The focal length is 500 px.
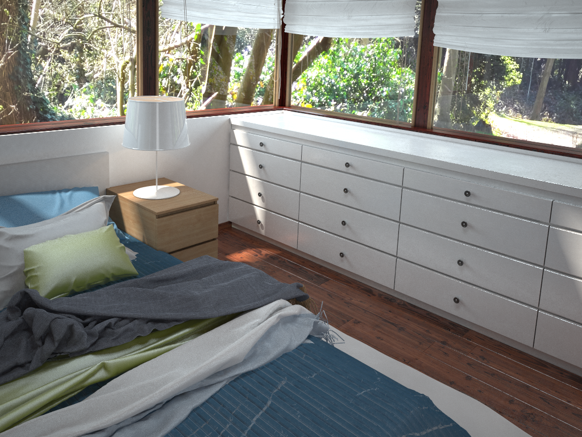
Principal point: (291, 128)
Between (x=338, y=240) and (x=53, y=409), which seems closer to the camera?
(x=53, y=409)

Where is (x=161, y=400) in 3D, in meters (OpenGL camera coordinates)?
(-0.40, -0.83, -1.51)

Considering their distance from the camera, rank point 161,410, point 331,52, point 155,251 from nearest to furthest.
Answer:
1. point 161,410
2. point 155,251
3. point 331,52

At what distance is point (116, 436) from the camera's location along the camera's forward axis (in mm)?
1388

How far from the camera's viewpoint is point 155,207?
2802 millimetres

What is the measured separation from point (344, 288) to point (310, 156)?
2.81 ft

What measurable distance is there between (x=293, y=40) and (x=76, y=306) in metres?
2.93

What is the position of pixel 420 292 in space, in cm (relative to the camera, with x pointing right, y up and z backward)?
(73, -93, -280)

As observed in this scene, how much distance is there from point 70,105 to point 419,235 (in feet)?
7.33

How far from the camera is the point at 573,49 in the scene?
272cm

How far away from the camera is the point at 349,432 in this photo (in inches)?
59.1

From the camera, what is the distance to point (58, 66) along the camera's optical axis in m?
2.99

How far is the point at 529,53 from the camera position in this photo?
9.45 feet

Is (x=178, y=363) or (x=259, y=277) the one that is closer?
(x=178, y=363)

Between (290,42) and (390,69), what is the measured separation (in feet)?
3.37

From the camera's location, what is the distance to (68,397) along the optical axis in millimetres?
1547

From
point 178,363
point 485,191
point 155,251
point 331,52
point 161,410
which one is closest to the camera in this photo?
point 161,410

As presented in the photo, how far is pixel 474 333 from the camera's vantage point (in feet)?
8.55

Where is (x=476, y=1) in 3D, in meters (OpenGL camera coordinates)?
(1.15, 0.79, -3.07)

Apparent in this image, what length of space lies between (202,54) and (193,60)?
90 millimetres

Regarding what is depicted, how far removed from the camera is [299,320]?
2.02 m

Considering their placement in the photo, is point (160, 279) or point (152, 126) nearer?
point (160, 279)

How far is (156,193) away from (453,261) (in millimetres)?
1756
